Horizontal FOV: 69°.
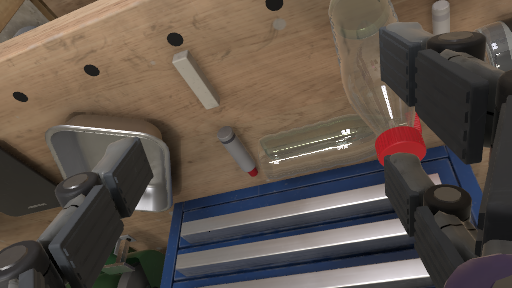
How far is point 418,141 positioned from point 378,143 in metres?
0.026

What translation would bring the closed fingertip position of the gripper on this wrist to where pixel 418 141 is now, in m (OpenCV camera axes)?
(0.106, -0.005, 0.101)

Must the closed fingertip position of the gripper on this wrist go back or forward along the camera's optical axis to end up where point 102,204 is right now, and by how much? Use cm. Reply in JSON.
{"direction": "back", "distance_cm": 2.5}

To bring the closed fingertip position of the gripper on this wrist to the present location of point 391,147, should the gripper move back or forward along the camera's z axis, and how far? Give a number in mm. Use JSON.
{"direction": "forward", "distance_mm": 104}

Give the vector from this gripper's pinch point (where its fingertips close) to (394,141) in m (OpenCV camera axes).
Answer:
(0.091, -0.005, 0.103)

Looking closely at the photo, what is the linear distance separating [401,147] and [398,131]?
0.036ft

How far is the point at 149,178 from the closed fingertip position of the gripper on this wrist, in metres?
0.051

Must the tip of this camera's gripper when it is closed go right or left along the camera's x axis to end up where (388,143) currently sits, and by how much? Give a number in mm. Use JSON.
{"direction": "right", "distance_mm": 88}

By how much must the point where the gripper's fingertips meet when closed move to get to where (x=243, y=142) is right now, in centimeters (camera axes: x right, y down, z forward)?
(-2.1, -0.5, 41.9)

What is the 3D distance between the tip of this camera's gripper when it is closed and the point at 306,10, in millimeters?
291

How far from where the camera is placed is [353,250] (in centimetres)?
51.6

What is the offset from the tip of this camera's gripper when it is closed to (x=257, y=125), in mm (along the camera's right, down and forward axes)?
(1, -30, 389)

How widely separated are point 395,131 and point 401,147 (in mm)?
12

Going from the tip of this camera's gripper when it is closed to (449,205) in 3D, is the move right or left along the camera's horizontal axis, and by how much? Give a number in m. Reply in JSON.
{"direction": "right", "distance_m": 0.062}

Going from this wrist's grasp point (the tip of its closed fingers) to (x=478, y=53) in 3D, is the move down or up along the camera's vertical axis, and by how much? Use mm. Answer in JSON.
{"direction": "up", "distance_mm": 27}

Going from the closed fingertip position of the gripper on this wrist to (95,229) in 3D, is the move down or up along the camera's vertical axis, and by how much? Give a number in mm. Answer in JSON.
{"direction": "down", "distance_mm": 24}

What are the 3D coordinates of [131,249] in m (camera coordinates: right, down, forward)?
(-0.286, 0.243, 0.858)

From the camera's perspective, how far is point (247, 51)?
436 millimetres

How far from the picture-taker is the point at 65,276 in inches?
4.17

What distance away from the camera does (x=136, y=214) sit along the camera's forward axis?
2.451 ft
